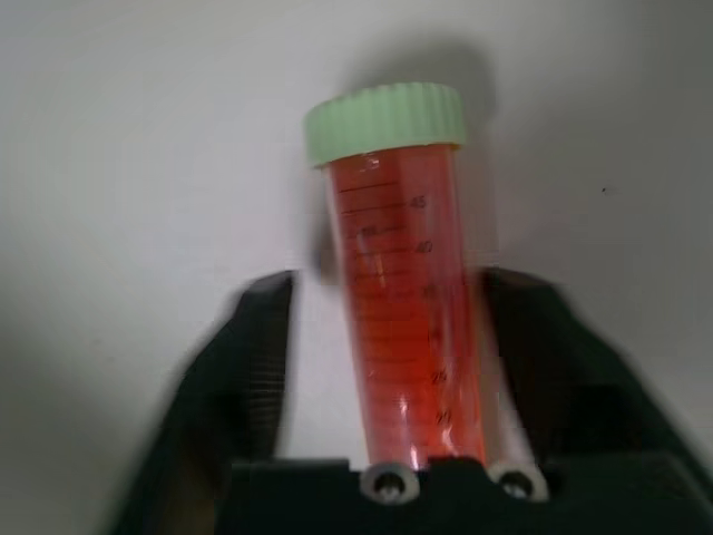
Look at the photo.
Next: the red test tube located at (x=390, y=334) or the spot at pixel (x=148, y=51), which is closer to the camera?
The red test tube located at (x=390, y=334).
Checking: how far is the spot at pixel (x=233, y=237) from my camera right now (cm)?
12.1 cm.
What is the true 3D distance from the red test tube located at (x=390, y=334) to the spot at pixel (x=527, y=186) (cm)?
4.8 cm.
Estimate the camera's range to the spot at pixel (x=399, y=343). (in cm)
9.2 cm.
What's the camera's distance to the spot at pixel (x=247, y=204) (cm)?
11.9 cm.
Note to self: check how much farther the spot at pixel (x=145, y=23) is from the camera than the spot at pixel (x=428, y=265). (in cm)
2.7 cm.
